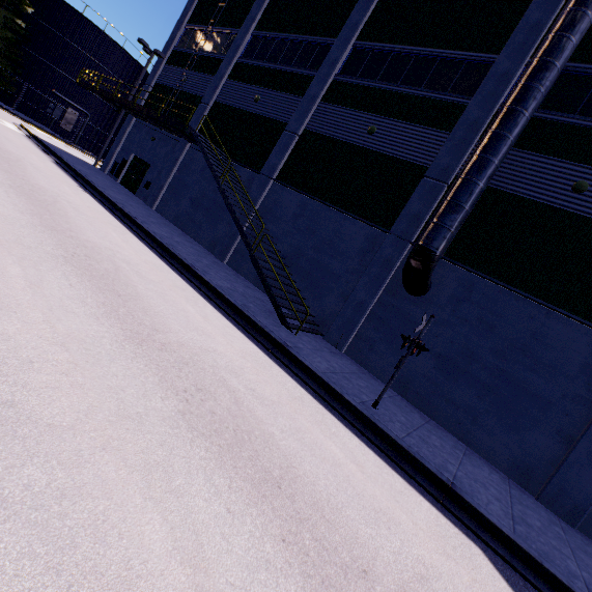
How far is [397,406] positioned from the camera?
1007cm

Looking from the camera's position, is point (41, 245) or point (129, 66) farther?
point (129, 66)

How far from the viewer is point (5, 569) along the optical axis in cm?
216

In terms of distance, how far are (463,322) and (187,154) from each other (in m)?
18.8

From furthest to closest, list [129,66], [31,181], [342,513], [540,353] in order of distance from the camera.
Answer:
[129,66], [31,181], [540,353], [342,513]

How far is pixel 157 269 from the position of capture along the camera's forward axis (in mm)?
10379

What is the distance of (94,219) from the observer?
11.8 meters

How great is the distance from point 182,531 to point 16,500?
4.34 ft

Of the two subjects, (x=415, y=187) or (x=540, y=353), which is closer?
(x=540, y=353)

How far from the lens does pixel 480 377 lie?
34.5 ft

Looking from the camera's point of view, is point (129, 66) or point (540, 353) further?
point (129, 66)

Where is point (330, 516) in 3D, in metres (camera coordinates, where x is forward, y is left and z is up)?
(4.29, -0.44, -2.83)

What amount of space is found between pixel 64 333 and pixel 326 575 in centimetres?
447

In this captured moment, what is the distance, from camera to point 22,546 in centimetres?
231

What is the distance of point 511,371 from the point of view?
10.1 metres

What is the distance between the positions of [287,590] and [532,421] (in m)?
9.65

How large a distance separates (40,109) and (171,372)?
148 feet

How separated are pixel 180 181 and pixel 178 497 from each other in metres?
20.6

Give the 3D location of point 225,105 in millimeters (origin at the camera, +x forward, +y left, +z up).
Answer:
(20093, 4278, 11641)

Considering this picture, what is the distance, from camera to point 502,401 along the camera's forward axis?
10103mm

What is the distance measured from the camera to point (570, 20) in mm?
9794

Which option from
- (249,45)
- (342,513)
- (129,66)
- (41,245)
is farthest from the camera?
(129,66)

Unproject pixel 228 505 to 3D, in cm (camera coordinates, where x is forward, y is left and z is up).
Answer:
(358, 71, -222)
